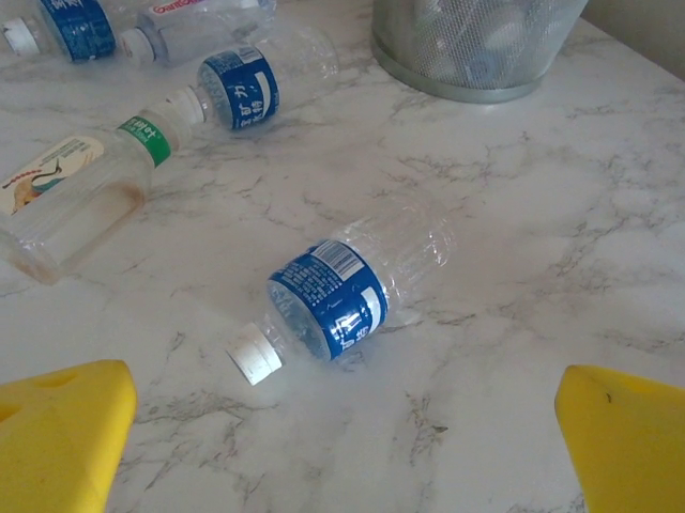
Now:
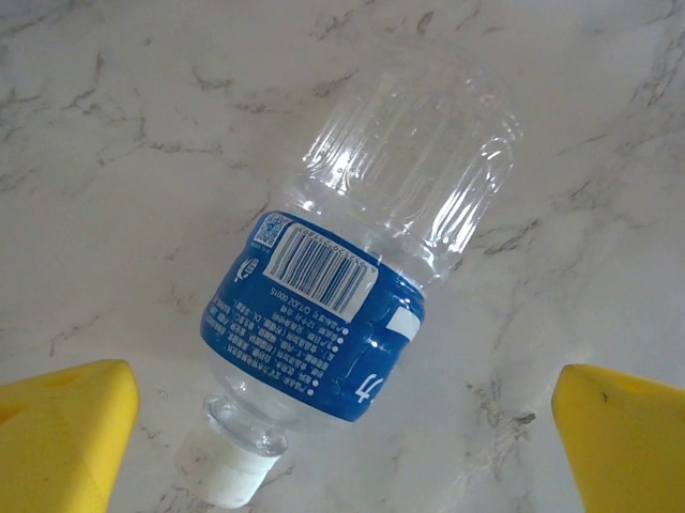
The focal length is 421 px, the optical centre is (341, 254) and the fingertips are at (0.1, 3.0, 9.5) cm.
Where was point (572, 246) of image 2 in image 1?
[495, 335]
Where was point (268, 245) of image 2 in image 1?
[316, 245]
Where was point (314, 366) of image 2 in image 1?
[320, 293]
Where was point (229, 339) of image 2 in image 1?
[284, 274]
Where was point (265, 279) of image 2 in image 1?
[311, 255]
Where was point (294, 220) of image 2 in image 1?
[332, 240]
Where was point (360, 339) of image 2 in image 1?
[346, 289]
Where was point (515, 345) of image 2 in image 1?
[444, 380]
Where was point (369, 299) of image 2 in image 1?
[355, 275]
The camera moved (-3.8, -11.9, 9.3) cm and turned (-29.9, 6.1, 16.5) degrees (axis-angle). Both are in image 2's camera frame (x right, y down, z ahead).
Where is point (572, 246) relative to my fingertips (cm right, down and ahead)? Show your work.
Match in image 1: (495, 335)
Lens distortion: small
Without the rotation = (495, 335) rotated by (29.9, -6.1, -16.5) degrees = (438, 69)
Disparity in y = 69 - 246 = -177 px
Pixels from centre = 69 - 254 = -185 px
Depth = (focal length × move down - pixels from centre × move ahead) / disparity = (421 × (-11.9) - (-185) × 9.3) / (-177) = (-5009.9 - (-1720.5)) / (-177) = -3289.4 / (-177) = 18.6 cm
Right of the camera = (x - centre x) × depth / focal length = (572 - 341) × 18.6 / 421 = 10.2 cm
Down from the camera = (y - centre y) × depth / focal length = (246 - 254) × 18.6 / 421 = -0.4 cm
From the fingertips = (right, down, depth) - fingertips = (10.2, -0.4, 18.6) - (0.1, 3.0, 9.5) = (10.1, -3.4, 9.1) cm
Between the fingers? no
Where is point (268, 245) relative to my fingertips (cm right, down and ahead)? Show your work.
Match in image 1: (316, 245)
Lens distortion: small
Without the rotation = (316, 245) rotated by (29.9, -6.1, -16.5) degrees = (225, 18)
Disparity in y = 18 - 245 = -227 px
Pixels from centre = 18 - 254 = -236 px
Depth = (focal length × move down - pixels from centre × move ahead) / disparity = (421 × (-11.9) - (-236) × 9.3) / (-227) = (-5009.9 - (-2194.8)) / (-227) = -2815.1 / (-227) = 12.4 cm
Right of the camera = (x - centre x) × depth / focal length = (268 - 341) × 12.4 / 421 = -2.2 cm
Down from the camera = (y - centre y) × depth / focal length = (245 - 254) × 12.4 / 421 = -0.3 cm
From the fingertips = (right, down, depth) - fingertips = (-2.2, -0.3, 12.4) - (0.1, 3.0, 9.5) = (-2.3, -3.3, 2.9) cm
Between the fingers? no
